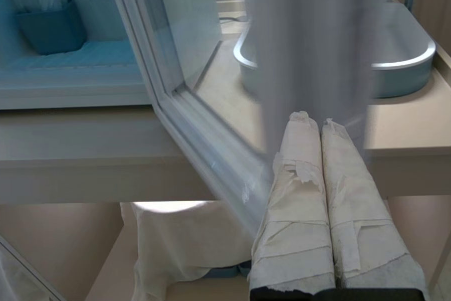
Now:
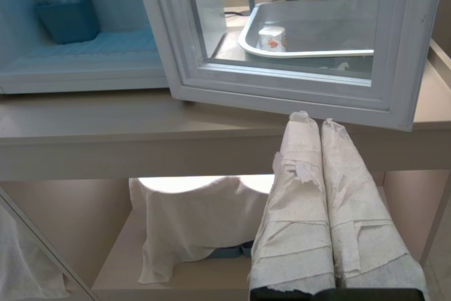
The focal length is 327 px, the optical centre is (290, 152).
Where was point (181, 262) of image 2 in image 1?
[175, 282]
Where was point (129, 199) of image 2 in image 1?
[120, 217]
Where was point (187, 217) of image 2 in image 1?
[181, 238]
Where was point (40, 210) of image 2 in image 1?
[22, 233]
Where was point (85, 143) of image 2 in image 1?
[66, 167]
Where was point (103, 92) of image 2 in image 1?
[87, 108]
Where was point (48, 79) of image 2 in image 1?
[27, 94]
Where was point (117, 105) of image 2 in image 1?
[102, 124]
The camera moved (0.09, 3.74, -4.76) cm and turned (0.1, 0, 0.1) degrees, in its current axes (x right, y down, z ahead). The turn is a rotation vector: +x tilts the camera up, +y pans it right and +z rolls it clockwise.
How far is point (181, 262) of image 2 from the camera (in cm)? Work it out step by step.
Same point in image 1: (175, 282)
Lens distortion: small
Without the rotation = (175, 282) rotated by (-0.1, 0, -0.1) degrees = (175, 283)
Disparity in y = 283 - 262 = 21 px
Pixels from centre = 283 - 152 = 131 px
Depth = (focal length · move down - pixels from centre · move ahead) / disparity = (327 · 3.74 - 131 · (-4.76)) / 21 = (1222.98 - (-623.56)) / 21 = 1846.54 / 21 = 87.9 cm
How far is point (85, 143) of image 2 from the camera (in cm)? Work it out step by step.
Same point in image 1: (66, 167)
Lens distortion: small
Without the rotation = (66, 167) rotated by (-0.1, 0, -0.1) degrees = (66, 168)
Disparity in y = 168 - 143 = 25 px
Pixels from centre = 168 - 152 = 16 px
Depth = (focal length · move down - pixels from centre · move ahead) / disparity = (327 · 3.74 - 16 · (-4.76)) / 25 = (1222.98 - (-76.16)) / 25 = 1299.14 / 25 = 52.0 cm
